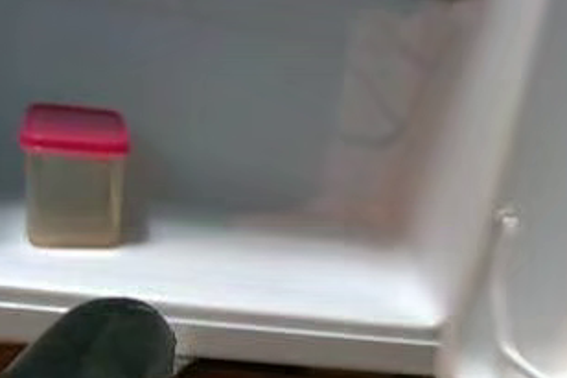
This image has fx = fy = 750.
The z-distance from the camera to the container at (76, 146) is 44 centimeters.
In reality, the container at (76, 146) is 5 centimeters wide.
